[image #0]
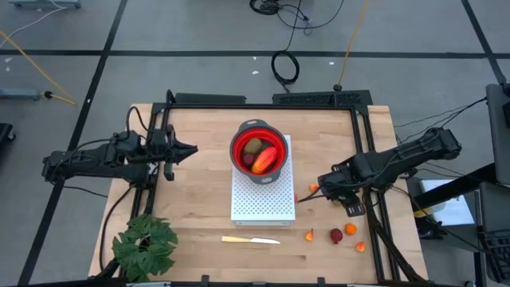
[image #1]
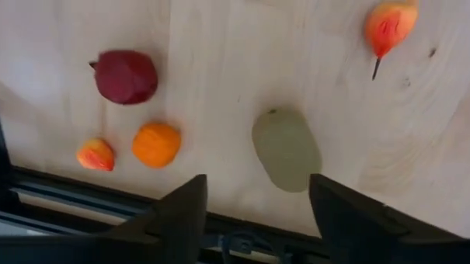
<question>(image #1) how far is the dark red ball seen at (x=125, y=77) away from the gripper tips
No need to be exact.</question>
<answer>142 mm</answer>
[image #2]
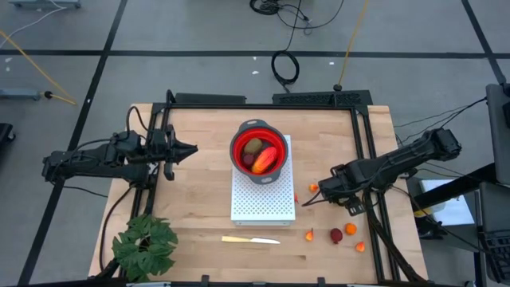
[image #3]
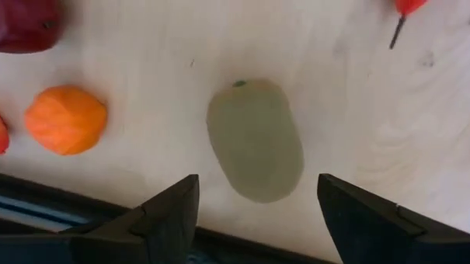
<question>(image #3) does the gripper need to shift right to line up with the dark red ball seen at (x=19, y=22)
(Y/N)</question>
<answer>N</answer>
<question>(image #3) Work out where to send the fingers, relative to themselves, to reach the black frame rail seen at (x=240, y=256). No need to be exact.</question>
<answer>left 5 mm / down 103 mm / forward 60 mm</answer>
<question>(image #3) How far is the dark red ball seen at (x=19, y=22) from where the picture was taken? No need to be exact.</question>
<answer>114 mm</answer>
